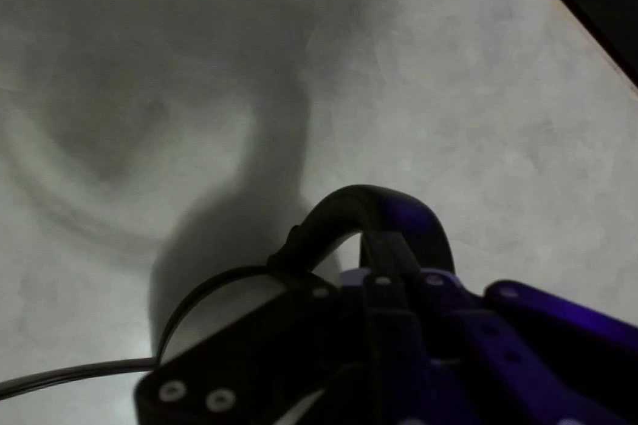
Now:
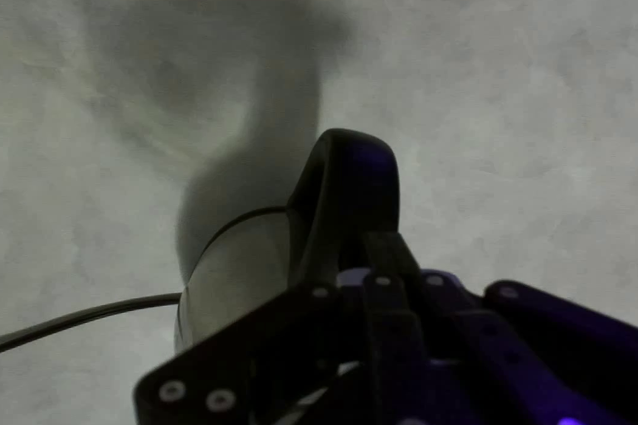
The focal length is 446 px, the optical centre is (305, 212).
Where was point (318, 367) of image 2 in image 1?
on the gripper
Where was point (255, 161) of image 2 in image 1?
[241, 217]
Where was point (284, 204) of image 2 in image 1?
[264, 264]
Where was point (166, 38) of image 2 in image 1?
[158, 79]
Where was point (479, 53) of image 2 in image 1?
[462, 130]
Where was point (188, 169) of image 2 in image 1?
[166, 219]
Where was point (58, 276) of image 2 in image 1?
out of view
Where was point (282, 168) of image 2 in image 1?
[268, 226]
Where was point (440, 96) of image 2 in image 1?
[426, 167]
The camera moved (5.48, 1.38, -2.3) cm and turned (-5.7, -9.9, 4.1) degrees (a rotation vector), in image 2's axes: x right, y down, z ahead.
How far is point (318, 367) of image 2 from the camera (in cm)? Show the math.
Same point in image 1: it moves with the camera, so can't triangulate
Depth ≈ 12.3 cm
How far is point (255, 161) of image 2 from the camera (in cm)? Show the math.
Same point in image 1: (241, 217)
Lens distortion: small
Without the rotation = (241, 217) rotated by (5.7, 9.9, -4.1) degrees = (317, 174)
Disparity in x = 317 - 255 = 62 px
Pixels from centre = 317 - 305 = 12 px
Depth = (focal length · move right - pixels from centre · move ahead) / disparity = (446 · 5.48 - 12 · (-2.3)) / 62 = (2444.08 - (-27.6)) / 62 = 2471.68 / 62 = 39.9 cm
